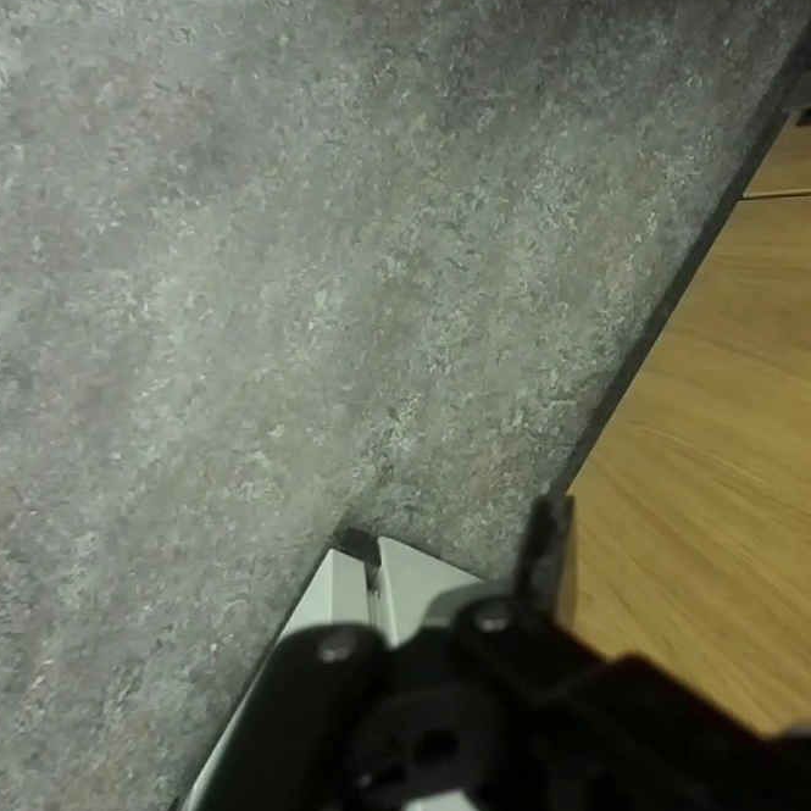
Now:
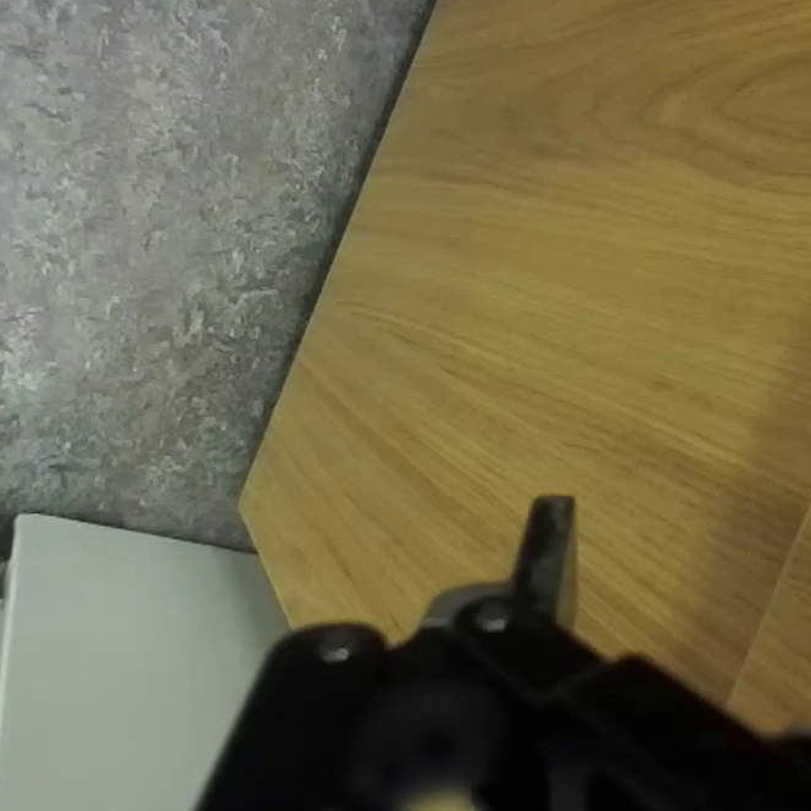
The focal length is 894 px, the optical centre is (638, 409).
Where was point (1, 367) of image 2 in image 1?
[391, 432]
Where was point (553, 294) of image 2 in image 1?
[806, 444]
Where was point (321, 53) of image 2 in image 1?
[637, 237]
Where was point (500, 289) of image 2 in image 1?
[767, 434]
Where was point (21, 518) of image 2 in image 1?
[381, 539]
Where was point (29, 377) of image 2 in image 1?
[406, 441]
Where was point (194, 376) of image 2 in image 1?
[508, 456]
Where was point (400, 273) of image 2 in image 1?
[686, 409]
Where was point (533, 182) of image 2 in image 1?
[798, 366]
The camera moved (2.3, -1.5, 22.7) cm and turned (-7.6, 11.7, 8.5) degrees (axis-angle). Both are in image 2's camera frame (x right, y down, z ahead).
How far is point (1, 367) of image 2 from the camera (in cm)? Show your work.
Match in image 1: (391, 432)
Lens distortion: small
With the camera's turn undone = (391, 432) rotated by (7.6, -11.7, -8.5) degrees = (177, 364)
Shift in x = 177 - 1 = 176 px
Pixels from centre = 177 - 638 = -461 px
Depth = (focal length * move right - pixels from centre * move ahead) / shift = (894 * 2.3 - (-461) * 22.7) / 176 = (2056.2 - (-10464.7)) / 176 = 12520.9 / 176 = 71.1 cm
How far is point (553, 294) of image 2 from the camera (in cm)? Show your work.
Match in image 1: (806, 444)
Lens distortion: small
With the camera's turn undone = (806, 444) rotated by (7.6, -11.7, -8.5) degrees = (617, 314)
Shift in x = 617 - 553 = 64 px
Pixels from centre = 617 - 638 = -21 px
Depth = (focal length * move right - pixels from centre * move ahead) / shift = (894 * 2.3 - (-21) * 22.7) / 64 = (2056.2 - (-476.7)) / 64 = 2532.9 / 64 = 39.6 cm
